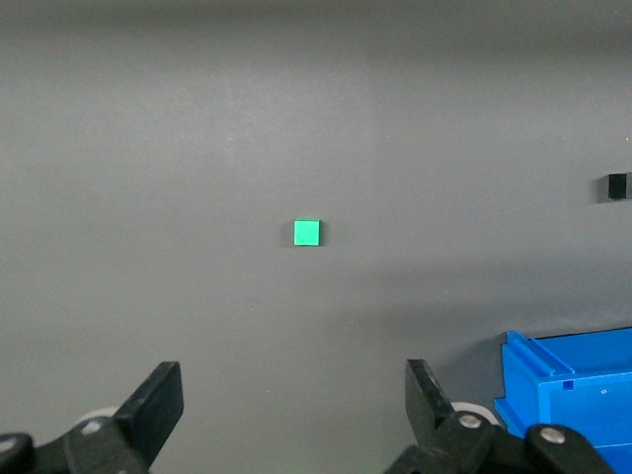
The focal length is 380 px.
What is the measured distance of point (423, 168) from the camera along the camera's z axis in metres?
0.57

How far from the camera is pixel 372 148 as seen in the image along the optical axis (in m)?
0.56

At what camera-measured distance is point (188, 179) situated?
0.58 metres

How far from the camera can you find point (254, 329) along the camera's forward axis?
620 mm

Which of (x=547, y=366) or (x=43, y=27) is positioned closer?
(x=547, y=366)

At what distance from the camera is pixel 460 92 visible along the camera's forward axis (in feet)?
1.79

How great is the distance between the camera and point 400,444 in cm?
64.6

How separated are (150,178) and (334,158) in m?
0.28

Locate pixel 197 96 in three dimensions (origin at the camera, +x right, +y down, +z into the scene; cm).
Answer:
(-17.8, -21.3, 56.0)

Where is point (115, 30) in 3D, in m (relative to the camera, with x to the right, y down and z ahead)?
(-0.294, -0.305, 0.547)

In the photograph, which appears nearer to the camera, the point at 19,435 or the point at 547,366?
the point at 19,435

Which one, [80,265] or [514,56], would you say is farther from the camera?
[80,265]

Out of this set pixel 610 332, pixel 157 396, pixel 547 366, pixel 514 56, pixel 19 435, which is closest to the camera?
pixel 19 435

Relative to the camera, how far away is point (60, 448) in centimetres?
10.2

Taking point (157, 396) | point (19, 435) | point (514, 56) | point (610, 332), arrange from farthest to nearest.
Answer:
point (610, 332)
point (514, 56)
point (157, 396)
point (19, 435)

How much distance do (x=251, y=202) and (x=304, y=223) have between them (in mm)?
93

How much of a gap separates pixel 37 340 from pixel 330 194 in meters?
0.55

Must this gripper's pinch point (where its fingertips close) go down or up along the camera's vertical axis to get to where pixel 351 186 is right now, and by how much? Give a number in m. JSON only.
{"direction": "up", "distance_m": 0.145}

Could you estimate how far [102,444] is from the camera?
0.322 feet

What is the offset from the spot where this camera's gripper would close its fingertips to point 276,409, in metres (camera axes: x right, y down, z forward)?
(-0.062, 0.221, 0.479)

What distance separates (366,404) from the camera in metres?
0.64

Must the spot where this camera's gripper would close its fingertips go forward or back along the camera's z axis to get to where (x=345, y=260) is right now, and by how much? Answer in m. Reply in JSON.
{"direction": "forward", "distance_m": 0.431}

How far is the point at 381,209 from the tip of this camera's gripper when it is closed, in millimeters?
443

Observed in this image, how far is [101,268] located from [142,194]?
141 millimetres

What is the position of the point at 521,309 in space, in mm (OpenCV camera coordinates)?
(319, 108, 599)

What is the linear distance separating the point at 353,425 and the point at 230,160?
47.7 cm

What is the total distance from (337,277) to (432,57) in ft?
1.15
